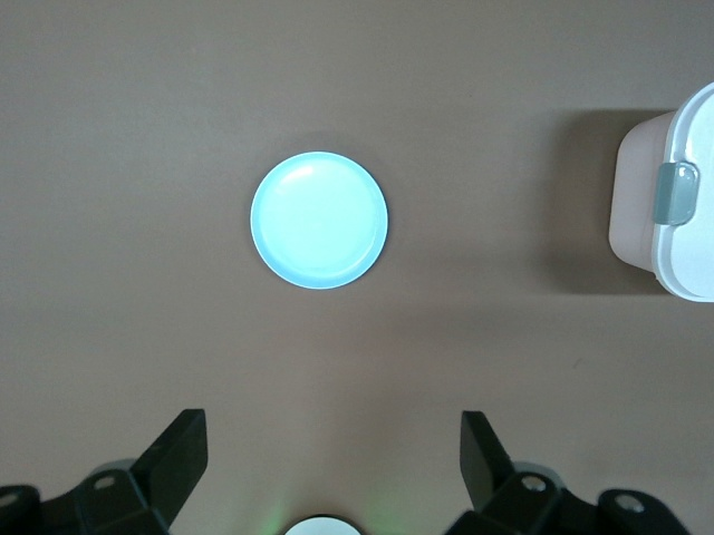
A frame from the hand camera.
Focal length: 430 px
hey, in this photo is the box seen at column 668, row 207 on the left or right side of the blue plate seen at column 320, row 220?
Answer: right
Would a 30 cm gap between the fingers be too small for the blue plate seen at column 320, row 220?
Answer: No.
